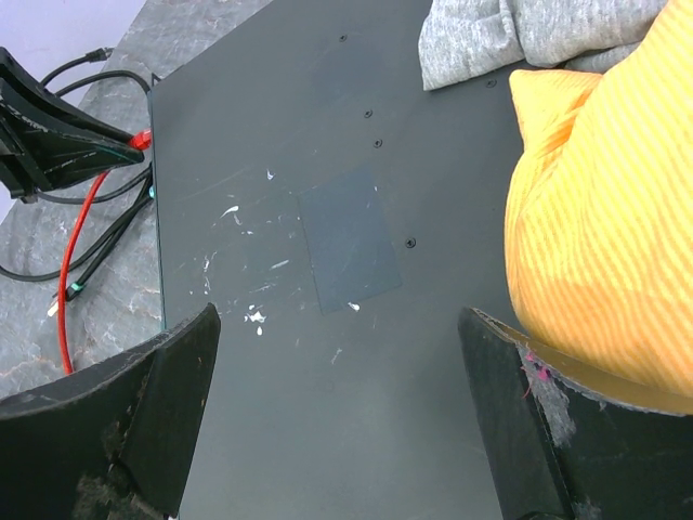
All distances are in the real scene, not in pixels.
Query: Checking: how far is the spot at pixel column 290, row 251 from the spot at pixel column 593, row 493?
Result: 0.211 m
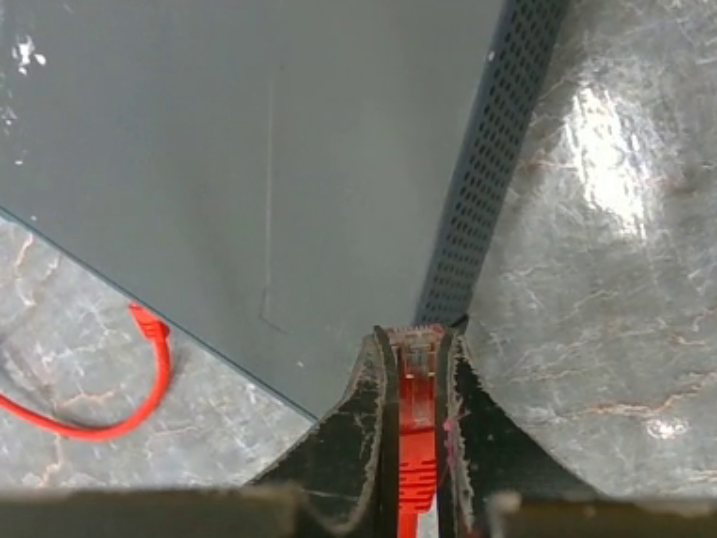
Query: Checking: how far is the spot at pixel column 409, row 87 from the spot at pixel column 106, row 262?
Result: 0.168 m
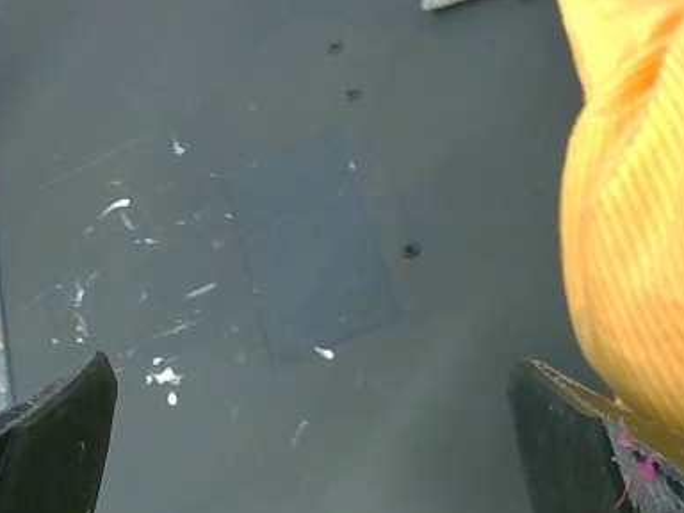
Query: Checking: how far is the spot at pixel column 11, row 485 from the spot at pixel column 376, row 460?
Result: 0.143 m
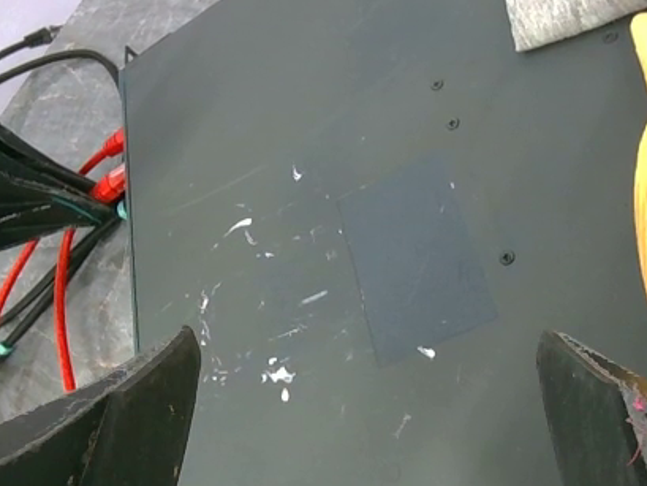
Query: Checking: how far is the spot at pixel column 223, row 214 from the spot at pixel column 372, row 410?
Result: 0.133 m
